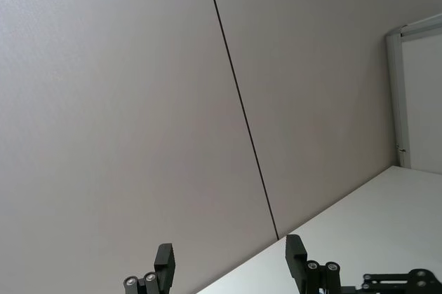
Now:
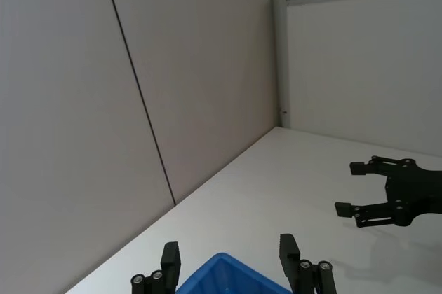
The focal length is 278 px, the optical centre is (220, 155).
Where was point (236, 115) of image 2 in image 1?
[344, 154]
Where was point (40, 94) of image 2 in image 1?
[175, 139]
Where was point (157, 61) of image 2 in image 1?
[265, 108]
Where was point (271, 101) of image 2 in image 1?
[387, 139]
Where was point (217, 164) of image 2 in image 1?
[323, 202]
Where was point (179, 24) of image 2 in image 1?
[286, 74]
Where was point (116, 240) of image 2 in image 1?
[223, 263]
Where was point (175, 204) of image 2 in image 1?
[278, 238]
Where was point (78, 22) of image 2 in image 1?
[205, 83]
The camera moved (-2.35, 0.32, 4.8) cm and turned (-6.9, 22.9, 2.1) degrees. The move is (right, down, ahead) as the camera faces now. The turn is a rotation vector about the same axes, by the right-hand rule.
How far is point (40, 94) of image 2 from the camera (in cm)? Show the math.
Match in image 1: (175, 139)
Lens distortion: small
With the camera's turn undone = (175, 139) rotated by (6.9, -22.9, -2.1) degrees = (42, 103)
Disparity in y = 103 - 94 = 9 px, too small to triangulate
Depth by eye ≈ 36.0 cm
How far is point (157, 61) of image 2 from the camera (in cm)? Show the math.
Match in image 1: (265, 108)
Lens distortion: small
With the camera's turn undone = (265, 108) rotated by (6.9, -22.9, -2.1) degrees = (149, 71)
Disparity in y = 71 - 61 = 10 px
Pixels from centre = 71 - 155 = -84 px
Depth = (focal length · move down - pixels from centre · move ahead) / disparity = (278 · 0.32 - (-84) · 4.8) / 10 = (88.96 - (-403.2)) / 10 = 492.16 / 10 = 49.2 cm
